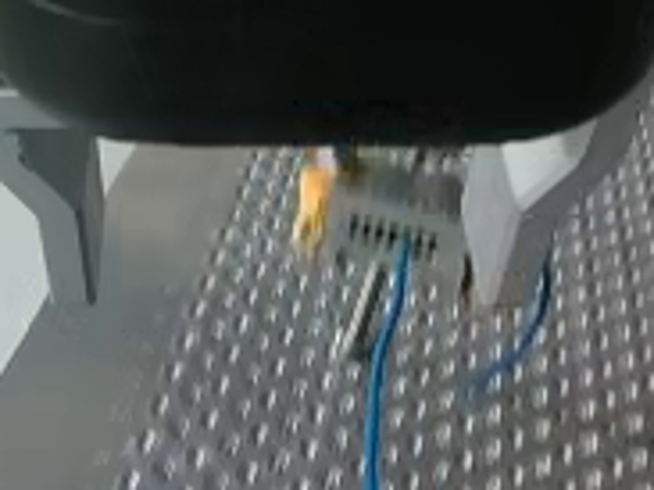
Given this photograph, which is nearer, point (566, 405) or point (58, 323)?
point (58, 323)

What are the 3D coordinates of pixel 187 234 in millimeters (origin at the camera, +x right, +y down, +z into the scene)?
(-66, -5, 515)

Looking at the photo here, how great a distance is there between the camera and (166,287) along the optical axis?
48.0 cm

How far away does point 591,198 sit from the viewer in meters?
0.628

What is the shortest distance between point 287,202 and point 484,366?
0.133 metres

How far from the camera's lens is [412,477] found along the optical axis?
16.85 inches

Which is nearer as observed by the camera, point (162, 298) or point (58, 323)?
point (58, 323)

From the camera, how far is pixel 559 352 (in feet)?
1.677

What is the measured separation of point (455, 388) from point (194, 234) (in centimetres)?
14.1

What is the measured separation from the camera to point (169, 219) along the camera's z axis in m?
0.521

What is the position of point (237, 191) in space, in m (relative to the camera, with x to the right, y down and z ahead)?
(-0.045, -0.027, 0.553)

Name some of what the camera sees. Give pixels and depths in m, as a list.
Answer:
- connector (402, 227): 0.325 m

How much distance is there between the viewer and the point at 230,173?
22.25 inches

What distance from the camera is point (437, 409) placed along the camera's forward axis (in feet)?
1.507

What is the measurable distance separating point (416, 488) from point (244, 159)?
0.221 m

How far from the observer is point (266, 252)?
0.518m

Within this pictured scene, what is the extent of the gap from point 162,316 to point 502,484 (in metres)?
0.153
